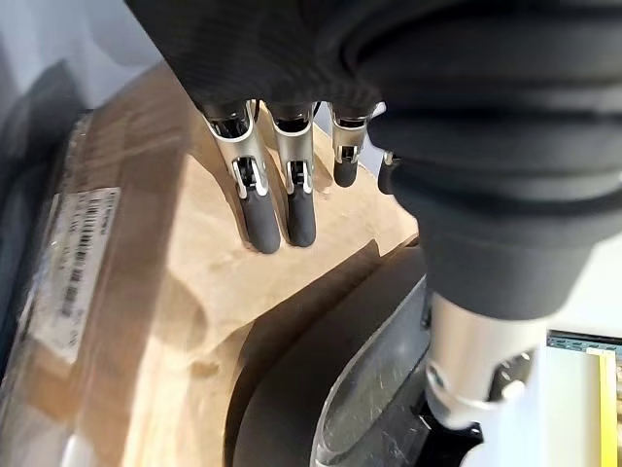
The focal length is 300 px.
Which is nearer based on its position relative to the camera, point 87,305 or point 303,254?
point 87,305

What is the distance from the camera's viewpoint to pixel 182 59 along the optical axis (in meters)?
0.074

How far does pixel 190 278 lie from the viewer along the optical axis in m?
0.111

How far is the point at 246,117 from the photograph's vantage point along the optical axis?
10.3 centimetres

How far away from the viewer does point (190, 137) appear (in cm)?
11.7

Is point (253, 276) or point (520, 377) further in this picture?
point (253, 276)

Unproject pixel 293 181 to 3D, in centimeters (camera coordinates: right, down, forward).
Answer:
(-1.1, -3.2, 14.0)

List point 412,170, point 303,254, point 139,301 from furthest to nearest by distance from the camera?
point 303,254 → point 139,301 → point 412,170

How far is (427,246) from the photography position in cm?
6.8

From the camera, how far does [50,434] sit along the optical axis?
0.104 meters

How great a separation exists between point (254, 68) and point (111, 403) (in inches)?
4.23

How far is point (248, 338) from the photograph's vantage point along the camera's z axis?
13.1 cm

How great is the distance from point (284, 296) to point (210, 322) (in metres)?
0.041

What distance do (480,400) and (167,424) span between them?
98mm

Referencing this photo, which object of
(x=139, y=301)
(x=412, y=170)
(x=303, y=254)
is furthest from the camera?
(x=303, y=254)

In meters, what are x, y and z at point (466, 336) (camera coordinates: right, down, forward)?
(0.034, 0.020, 0.071)

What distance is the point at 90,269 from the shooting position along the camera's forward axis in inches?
4.78

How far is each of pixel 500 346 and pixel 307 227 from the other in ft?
0.339

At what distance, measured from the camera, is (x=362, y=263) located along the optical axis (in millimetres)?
210

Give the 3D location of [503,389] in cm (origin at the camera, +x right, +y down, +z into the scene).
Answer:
(4.6, 3.4, 7.5)

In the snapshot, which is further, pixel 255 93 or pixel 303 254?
pixel 303 254

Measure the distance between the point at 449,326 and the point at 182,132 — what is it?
0.116m

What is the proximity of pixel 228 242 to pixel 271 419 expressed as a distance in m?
0.072
